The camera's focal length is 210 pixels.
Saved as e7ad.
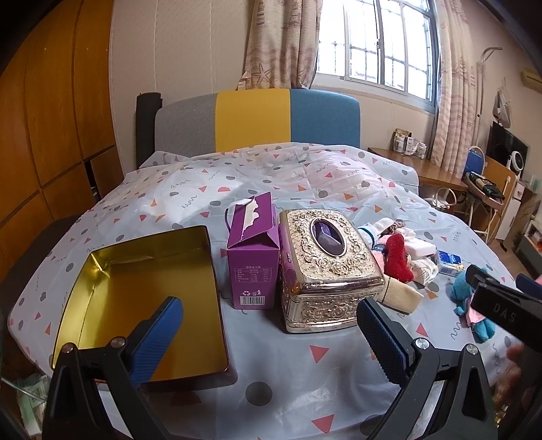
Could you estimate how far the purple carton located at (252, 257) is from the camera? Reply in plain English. The purple carton located at (252, 257) sits about 0.235 metres away.
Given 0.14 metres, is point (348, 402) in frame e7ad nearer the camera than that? no
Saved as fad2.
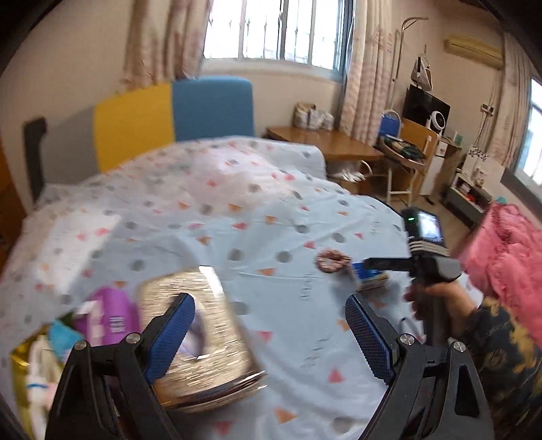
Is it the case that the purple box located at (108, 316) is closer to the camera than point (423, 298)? yes
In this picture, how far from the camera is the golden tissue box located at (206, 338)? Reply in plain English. Its depth is about 0.194 metres.
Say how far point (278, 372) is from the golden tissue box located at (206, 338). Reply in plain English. I'd say 0.134 metres.
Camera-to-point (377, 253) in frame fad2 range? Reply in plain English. 0.456 metres, roughly.
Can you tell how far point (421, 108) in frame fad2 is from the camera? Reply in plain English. Somewhere near 1.449 metres.
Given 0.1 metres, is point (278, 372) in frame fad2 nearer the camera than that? no
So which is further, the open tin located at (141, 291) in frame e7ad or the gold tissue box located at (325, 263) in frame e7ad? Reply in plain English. The farther one is the open tin.
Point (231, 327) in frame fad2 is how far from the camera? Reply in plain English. 0.209 metres.
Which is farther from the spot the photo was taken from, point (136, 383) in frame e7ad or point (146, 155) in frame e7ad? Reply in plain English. Point (146, 155) in frame e7ad is farther.
